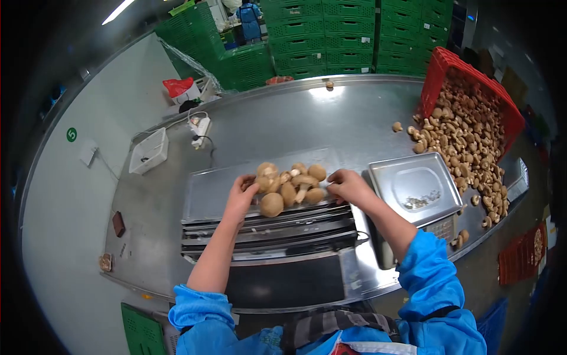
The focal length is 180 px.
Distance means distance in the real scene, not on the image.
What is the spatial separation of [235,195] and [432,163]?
25.80 inches

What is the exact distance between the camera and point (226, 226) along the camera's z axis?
334 mm

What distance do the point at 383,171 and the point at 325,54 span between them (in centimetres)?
179.0

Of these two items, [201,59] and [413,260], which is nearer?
[413,260]

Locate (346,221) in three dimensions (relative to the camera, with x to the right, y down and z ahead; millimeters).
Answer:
(141, 98, 414)

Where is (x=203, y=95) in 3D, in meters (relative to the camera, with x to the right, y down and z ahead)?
(-0.877, -0.882, 1.591)

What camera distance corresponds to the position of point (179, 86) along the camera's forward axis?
1352mm

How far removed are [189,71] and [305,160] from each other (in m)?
2.054

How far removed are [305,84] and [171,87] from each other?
130.8cm

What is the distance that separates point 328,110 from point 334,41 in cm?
134.8

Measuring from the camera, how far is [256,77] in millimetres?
1922

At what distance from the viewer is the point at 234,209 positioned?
1.143 feet

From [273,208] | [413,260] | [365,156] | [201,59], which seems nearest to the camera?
[413,260]

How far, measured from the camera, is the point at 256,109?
943 mm

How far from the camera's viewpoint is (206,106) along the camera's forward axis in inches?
39.40

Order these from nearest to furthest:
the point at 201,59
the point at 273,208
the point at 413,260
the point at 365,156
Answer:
the point at 413,260 → the point at 273,208 → the point at 365,156 → the point at 201,59

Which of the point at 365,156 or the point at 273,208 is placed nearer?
the point at 273,208

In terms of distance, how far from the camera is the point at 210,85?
1.726 meters

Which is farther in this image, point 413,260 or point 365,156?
point 365,156

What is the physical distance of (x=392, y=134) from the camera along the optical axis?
2.378ft

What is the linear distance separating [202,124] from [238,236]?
747 millimetres

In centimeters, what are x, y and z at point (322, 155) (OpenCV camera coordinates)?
(10.0, -7.4, 51.8)

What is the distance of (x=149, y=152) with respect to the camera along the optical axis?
0.907 metres
